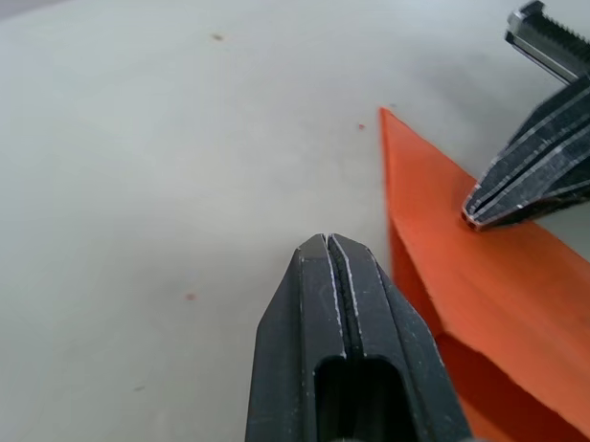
> How far does the camera sit from the spot at [269, 340]?
a. 31 mm
b. 62 mm
c. 124 mm
d. 16 mm
b
> From the camera's point of view, which is nearer: the spot at [298, 171] or the spot at [578, 181]?
a. the spot at [578, 181]
b. the spot at [298, 171]
a
> Is the separation between the spot at [486, 187] and the camera under 150 mm?
a. Yes
b. No
a
> What is the distance between the camera and the spot at [495, 204]?
a. 107 mm
b. 203 mm
a
> I'd like the distance from the camera to the spot at [189, 285].
a. 65 mm
b. 41 mm
c. 103 mm
c
> What depth would a depth sensor at the camera report for the spot at [396, 132]?
a. 148 mm
b. 449 mm
c. 258 mm
a
> Give me the direct distance from the spot at [269, 340] to the spot at [486, 187].
a. 170 mm
b. 82 mm
b
